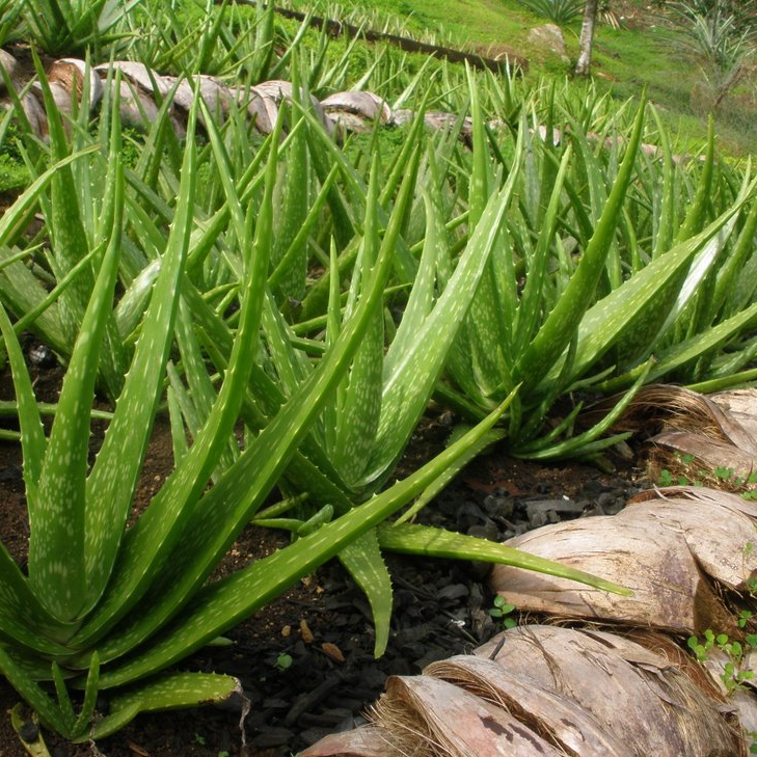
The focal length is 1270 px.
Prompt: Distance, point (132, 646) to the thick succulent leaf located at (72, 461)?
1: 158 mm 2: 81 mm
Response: 1

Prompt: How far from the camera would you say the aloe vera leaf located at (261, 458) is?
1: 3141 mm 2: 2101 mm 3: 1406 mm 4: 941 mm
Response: 4

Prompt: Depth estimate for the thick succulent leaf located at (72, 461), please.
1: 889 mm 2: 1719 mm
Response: 1

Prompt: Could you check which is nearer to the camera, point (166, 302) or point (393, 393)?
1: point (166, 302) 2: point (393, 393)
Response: 1

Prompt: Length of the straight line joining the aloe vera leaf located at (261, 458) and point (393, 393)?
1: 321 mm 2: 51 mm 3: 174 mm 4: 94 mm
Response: 1

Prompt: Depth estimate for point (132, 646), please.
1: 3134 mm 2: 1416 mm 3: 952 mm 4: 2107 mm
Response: 3

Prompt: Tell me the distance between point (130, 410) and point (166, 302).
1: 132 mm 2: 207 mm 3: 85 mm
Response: 3

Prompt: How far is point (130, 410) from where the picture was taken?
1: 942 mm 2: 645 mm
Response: 1

